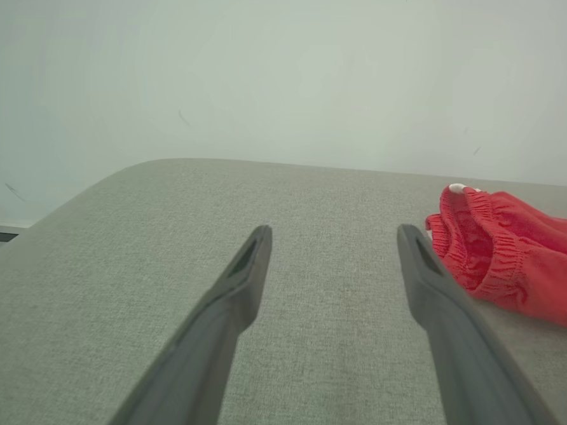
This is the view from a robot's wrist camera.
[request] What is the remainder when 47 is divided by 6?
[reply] The remainder is 5
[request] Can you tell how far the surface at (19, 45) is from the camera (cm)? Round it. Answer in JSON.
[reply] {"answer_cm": 63}
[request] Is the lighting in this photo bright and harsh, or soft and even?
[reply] The lighting is soft and fairly even, without harsh glare.
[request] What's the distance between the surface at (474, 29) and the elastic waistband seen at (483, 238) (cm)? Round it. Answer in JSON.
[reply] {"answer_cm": 46}
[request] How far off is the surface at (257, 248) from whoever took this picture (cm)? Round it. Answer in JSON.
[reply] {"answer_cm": 10}
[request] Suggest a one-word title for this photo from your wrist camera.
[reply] Laundry
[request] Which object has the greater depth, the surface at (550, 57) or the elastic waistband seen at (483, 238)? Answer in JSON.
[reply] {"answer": "surface at (550, 57)"}
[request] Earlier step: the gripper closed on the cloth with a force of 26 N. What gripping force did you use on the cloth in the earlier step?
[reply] 26 N
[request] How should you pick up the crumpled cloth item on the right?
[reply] Pinch a fold and lift gently
